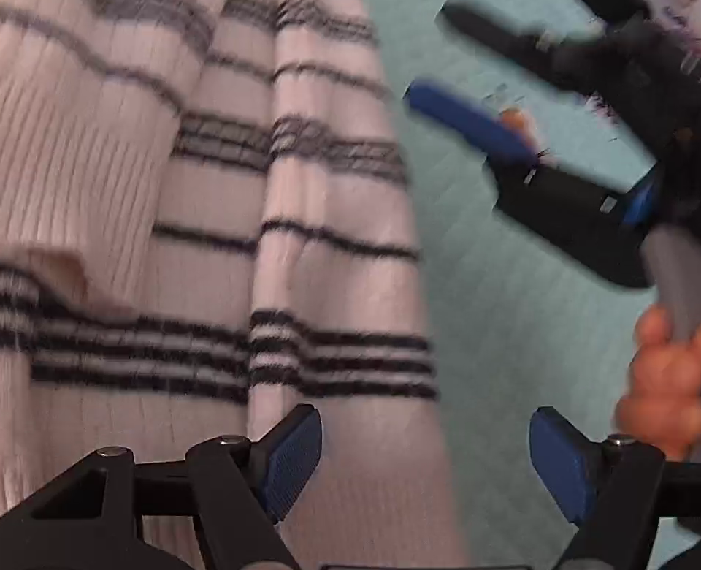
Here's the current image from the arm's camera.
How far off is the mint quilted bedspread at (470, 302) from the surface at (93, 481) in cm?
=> Estimated: 21 centimeters.
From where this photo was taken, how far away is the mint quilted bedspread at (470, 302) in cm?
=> Around 26 centimeters.
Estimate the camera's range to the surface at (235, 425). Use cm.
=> 14 centimeters, roughly.
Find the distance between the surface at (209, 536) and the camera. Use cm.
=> Around 7 centimeters.
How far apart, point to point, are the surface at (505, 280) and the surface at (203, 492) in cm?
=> Roughly 24 centimeters.
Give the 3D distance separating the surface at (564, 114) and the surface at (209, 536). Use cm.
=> roughly 54 centimeters
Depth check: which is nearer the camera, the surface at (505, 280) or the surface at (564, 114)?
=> The surface at (505, 280), it seems.
